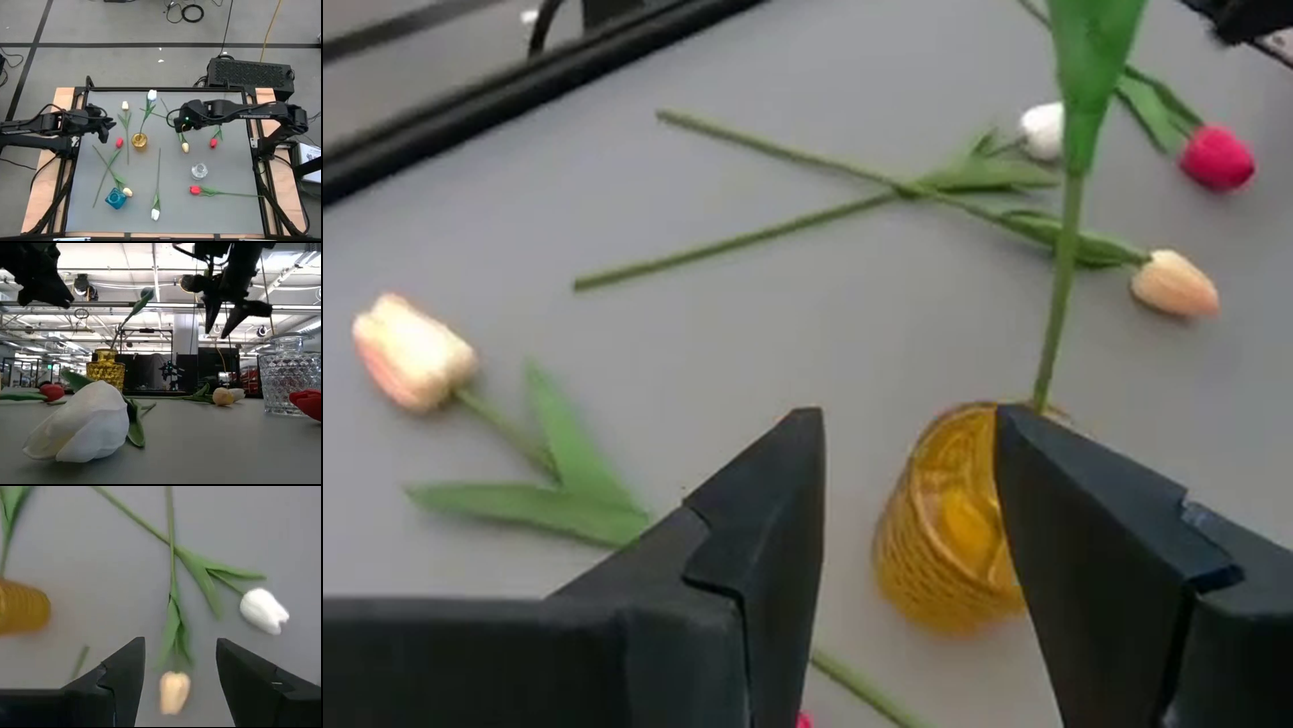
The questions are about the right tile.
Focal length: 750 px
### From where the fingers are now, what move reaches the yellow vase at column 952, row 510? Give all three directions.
I'd say 0.027 metres to the right, 0.087 metres down and 0.113 metres forward.

